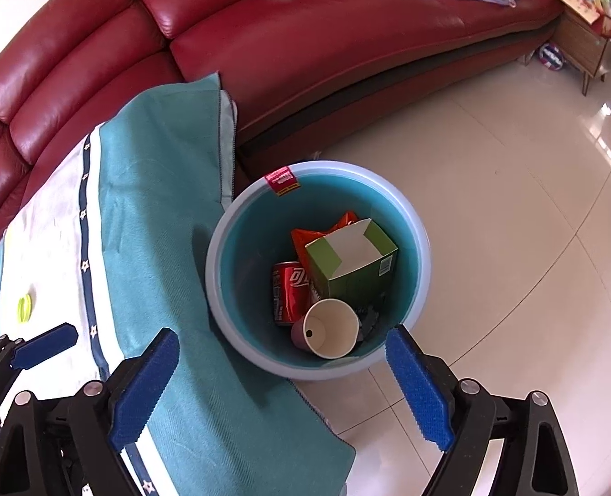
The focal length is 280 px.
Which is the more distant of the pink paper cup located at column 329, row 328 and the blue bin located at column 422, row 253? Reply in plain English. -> Checking the pink paper cup located at column 329, row 328 against the blue bin located at column 422, row 253, the farther from the camera turns out to be the pink paper cup.
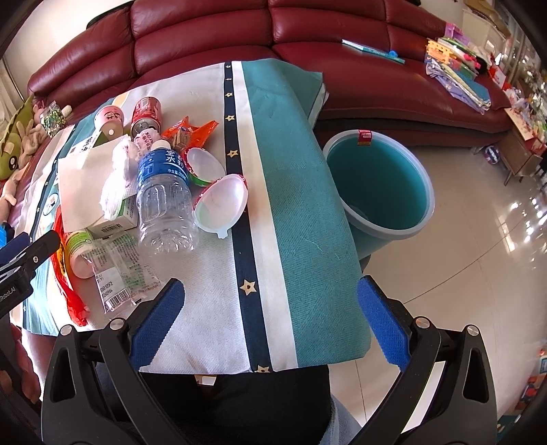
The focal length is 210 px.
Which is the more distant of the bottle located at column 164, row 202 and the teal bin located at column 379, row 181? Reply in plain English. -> Checking the bottle located at column 164, row 202 against the teal bin located at column 379, row 181, the farther from the camera turns out to be the teal bin.
